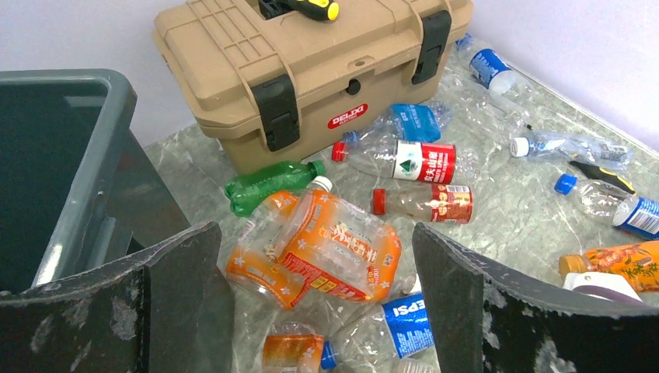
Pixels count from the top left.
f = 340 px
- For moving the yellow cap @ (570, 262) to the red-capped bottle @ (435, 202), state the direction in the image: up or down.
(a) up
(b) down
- a
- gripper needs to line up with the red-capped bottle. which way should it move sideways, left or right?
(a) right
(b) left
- a
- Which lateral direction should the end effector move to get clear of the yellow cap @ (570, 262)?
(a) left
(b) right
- a
